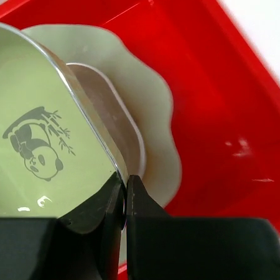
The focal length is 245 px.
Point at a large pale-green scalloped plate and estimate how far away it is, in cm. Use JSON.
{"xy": [145, 78], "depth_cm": 21.0}
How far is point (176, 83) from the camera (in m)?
0.27
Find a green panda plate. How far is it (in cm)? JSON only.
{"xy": [11, 131], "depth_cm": 18.2}
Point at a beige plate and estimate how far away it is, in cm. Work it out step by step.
Position in the image: (156, 118)
Edge pixels: (69, 24), (180, 166)
Size in pixels = √((180 - 69)² + (166 - 24)²) = 180 px
True size ≈ 15.7 cm
Distance = focal length × true size / size in pixels = 245 × 15.7 / 180 = 21.4 cm
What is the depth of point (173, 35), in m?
0.28
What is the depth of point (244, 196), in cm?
24.8
